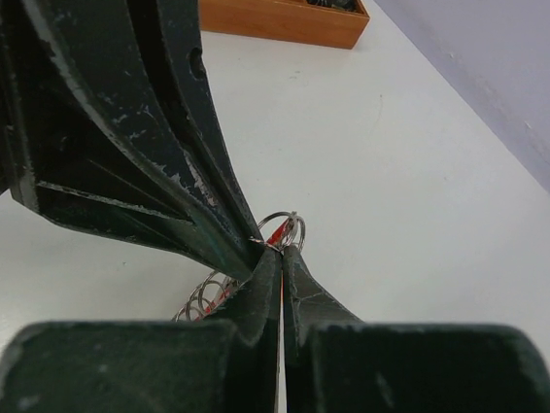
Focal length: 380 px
**Question:** I want to know how far the point at 442,101 is from the camera. Report lengths in inches.
**Answer:** 20.4

**Question:** Could you estimate how far the point at 343,220 is from the camera? Report lengths in inches.
**Answer:** 14.0

**Question:** How much distance separates the camera from the point at 262,120? Report lengths in inches.
**Answer:** 15.3

